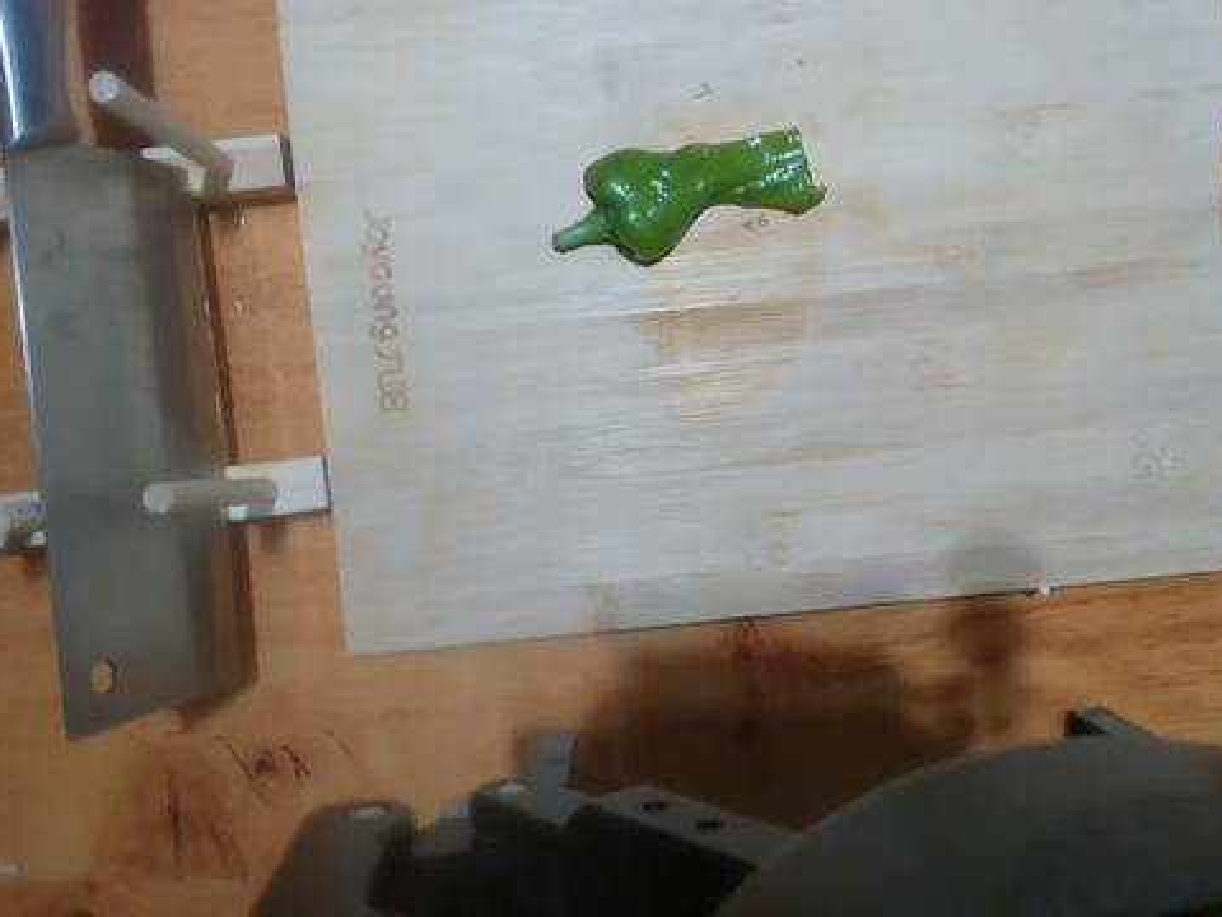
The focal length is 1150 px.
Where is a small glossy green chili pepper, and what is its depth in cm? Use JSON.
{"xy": [653, 189], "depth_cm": 38.9}
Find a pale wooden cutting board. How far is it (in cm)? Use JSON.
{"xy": [912, 396], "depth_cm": 41.0}
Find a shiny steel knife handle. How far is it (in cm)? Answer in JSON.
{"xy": [24, 105], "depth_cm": 32.9}
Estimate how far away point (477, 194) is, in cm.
40.8
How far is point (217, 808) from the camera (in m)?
0.430
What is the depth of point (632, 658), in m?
0.424
